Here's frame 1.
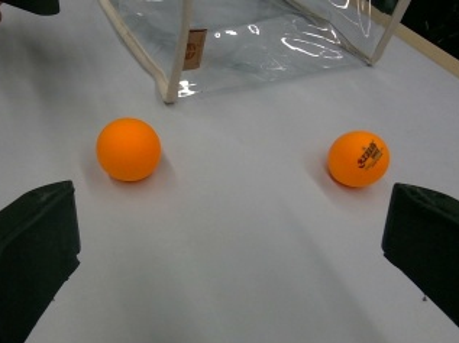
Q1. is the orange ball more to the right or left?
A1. left

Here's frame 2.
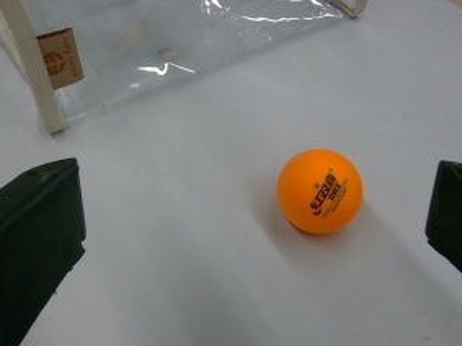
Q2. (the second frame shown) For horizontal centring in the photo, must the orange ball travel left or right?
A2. left

